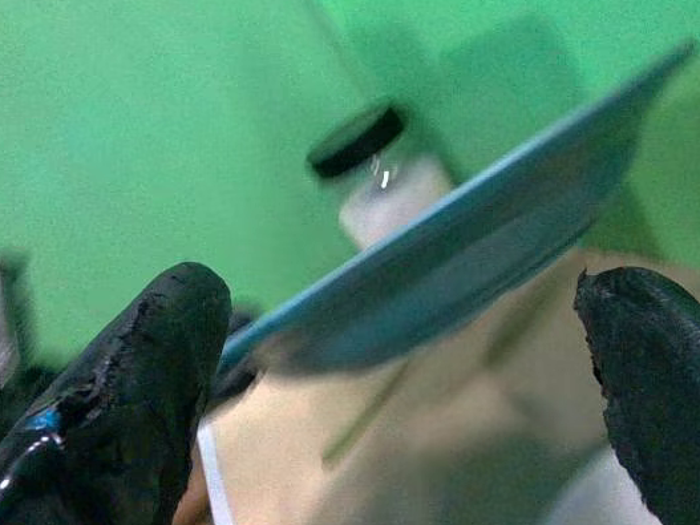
What depth does the camera see the point at [668, 384] at in centimetres?
Approx. 7.2 centimeters

Which is closer to where the photo was taken from, the point at [385, 40] or the point at [506, 368]?
The point at [506, 368]

Looking at this photo, is the point at [140, 476] or the point at [368, 93] farther from where the picture was taken?
The point at [368, 93]

Given the point at [335, 475] and the point at [326, 45], return the one closer to the camera.
The point at [335, 475]

